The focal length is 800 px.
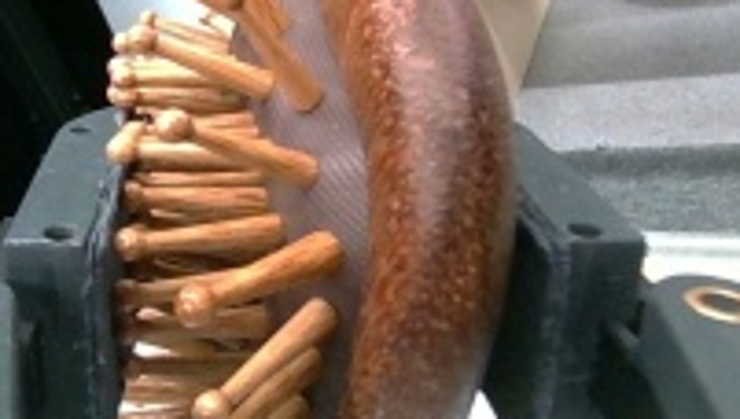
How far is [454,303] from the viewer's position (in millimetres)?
75

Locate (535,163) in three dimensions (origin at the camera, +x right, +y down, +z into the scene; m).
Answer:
(0.020, -0.006, 0.105)

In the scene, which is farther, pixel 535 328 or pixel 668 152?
pixel 668 152

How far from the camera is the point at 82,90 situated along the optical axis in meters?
1.486

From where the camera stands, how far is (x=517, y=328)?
0.095 metres

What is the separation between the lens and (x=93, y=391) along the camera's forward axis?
0.083 m

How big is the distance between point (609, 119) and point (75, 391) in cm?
151.3

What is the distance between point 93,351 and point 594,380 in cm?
5.3

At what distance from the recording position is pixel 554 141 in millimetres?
1514

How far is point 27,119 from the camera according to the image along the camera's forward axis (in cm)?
153.0

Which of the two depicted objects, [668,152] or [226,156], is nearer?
[226,156]

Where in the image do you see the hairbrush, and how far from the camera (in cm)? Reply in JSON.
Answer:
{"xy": [358, 215], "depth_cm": 8.4}

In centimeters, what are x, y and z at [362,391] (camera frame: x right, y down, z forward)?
(-0.1, 1.7, 7.7)

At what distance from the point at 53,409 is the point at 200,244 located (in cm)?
2.4

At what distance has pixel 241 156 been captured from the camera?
0.296ft

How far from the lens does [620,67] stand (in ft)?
5.319

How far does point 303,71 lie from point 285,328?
0.094 ft

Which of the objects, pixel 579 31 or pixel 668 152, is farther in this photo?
pixel 579 31
